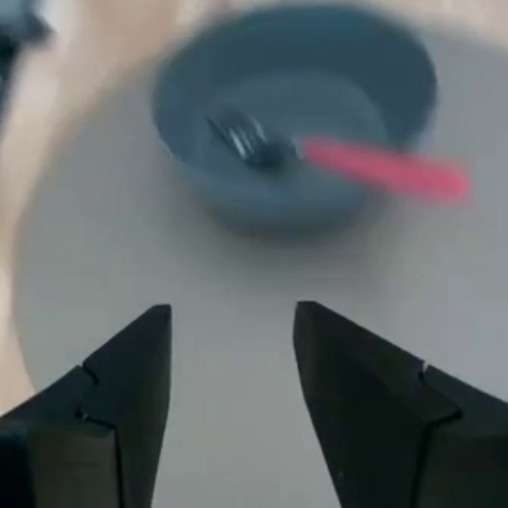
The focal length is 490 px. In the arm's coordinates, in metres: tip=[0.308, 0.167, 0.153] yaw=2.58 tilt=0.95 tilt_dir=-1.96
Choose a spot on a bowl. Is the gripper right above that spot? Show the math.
Bowl: at (294, 106)
Going straight down, the gripper lands at: (281, 448)
Gap right in the picture ≈ 0.033 m
Gap up in the picture ≈ 0.226 m
Picture right, in the arm's axes = (cos(yaw), sin(yaw)) = (cos(2.58), sin(2.58)) = (-0.846, 0.533)
Picture up, in the arm's axes = (-sin(yaw), cos(yaw)) = (-0.533, -0.846)
Move = gap right × picture right + gap up × picture up = 0.033 × (-0.846, 0.533) + 0.226 × (-0.533, -0.846) = (-0.148, -0.174) m
Target = tip + move = (0.308, 0.167) + (-0.148, -0.174) = (0.160, -0.007) m
Distance to move = √((-0.148)² + (-0.174)²) = 0.228 m
Lined up (within 0.02 m)? 0.228 ≥ 0.02, so no
